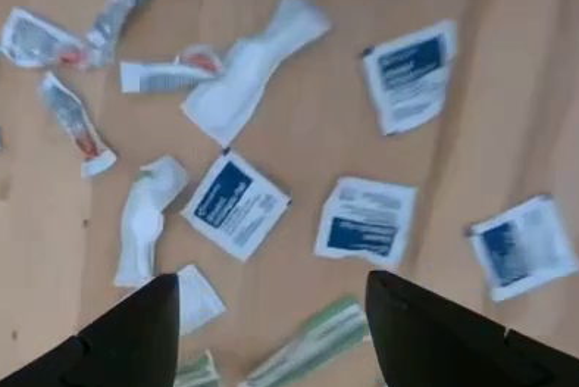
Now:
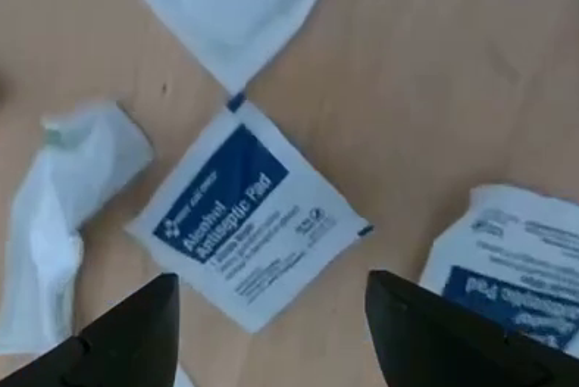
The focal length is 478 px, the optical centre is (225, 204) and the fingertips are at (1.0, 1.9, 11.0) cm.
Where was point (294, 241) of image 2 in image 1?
[259, 212]
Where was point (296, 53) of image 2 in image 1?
[250, 127]
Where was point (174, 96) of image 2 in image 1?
[198, 151]
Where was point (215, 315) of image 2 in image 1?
[225, 254]
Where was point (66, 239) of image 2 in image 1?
[155, 219]
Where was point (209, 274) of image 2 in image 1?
[220, 233]
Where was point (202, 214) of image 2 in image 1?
[215, 203]
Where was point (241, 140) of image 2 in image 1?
[230, 168]
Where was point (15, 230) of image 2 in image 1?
[124, 221]
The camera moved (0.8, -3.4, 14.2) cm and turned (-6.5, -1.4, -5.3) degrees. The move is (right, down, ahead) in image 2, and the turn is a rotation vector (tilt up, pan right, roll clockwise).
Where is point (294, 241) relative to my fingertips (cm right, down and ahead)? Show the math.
In image 1: (259, 212)
Lens distortion: small
Corrected for the turn = (259, 212) rotated by (6.5, 1.4, 5.3) degrees = (273, 161)
Shift in y = 161 - 241 = -80 px
Pixels from centre = 161 - 204 = -43 px
Depth = (focal length × move down - pixels from centre × move ahead) / shift = (478 × (-3.4) - (-43) × 14.2) / (-80) = (-1625.2 - (-610.6)) / (-80) = -1014.6 / (-80) = 12.7 cm
Right of the camera = (x - centre x) × depth / focal length = (294 - 225) × 12.7 / 478 = 1.8 cm
Down from the camera = (y - centre y) × depth / focal length = (241 - 204) × 12.7 / 478 = 1.0 cm
Offset = (right, down, depth) - fingertips = (1.8, 1.0, 12.7) - (1.0, 1.9, 11.0) = (0.8, -0.9, 1.7) cm
Would closing now pinch that exact spot? no
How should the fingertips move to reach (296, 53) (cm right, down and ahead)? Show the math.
In image 1: (250, 127)
Lens distortion: small
Corrected for the turn = (250, 127) rotated by (6.5, 1.4, 5.3) degrees = (272, 73)
Shift in x = 272 - 296 = -24 px
Pixels from centre = 272 - 225 = 47 px
Depth = (focal length × move right - pixels from centre × move ahead) / shift = (478 × 0.8 - 47 × 14.2) / (-24) = (382.4 - 667.4) / (-24) = -285 / (-24) = 11.9 cm
Right of the camera = (x - centre x) × depth / focal length = (296 - 225) × 11.9 / 478 = 1.8 cm
Down from the camera = (y - centre y) × depth / focal length = (53 - 204) × 11.9 / 478 = -3.8 cm
Offset = (right, down, depth) - fingertips = (1.8, -3.8, 11.9) - (1.0, 1.9, 11.0) = (0.8, -5.7, 0.9) cm
Would closing now pinch that exact spot? no
